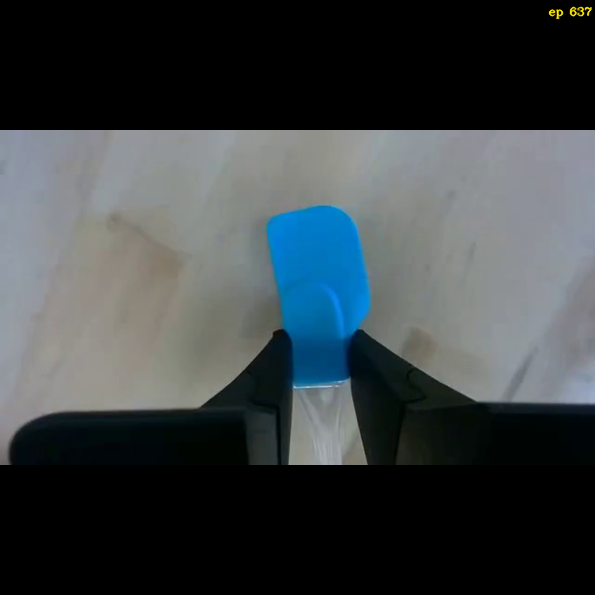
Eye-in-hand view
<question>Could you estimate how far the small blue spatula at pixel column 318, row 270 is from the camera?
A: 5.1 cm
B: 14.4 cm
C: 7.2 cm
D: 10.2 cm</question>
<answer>D</answer>
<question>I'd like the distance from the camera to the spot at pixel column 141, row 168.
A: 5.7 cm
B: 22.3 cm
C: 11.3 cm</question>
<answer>C</answer>
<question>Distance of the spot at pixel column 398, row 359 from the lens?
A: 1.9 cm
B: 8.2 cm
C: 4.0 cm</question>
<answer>B</answer>
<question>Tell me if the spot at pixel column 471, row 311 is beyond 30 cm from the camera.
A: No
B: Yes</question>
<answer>A</answer>
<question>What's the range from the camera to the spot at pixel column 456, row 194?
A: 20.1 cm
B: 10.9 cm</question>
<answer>B</answer>
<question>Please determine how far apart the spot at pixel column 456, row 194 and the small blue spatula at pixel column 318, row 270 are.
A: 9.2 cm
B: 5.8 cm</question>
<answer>B</answer>
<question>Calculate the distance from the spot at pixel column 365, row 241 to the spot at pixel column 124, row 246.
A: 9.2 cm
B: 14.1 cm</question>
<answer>A</answer>
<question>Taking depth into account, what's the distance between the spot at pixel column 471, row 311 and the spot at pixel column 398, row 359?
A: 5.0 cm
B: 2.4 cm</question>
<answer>A</answer>
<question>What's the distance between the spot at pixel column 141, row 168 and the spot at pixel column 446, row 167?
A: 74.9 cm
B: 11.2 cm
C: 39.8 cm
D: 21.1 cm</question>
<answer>B</answer>
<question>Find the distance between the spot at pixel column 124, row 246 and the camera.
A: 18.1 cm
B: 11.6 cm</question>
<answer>B</answer>
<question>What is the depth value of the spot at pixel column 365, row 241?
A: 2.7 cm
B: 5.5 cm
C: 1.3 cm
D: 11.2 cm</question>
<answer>D</answer>
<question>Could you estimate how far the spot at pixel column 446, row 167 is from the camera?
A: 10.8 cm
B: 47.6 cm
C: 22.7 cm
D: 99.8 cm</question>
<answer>A</answer>
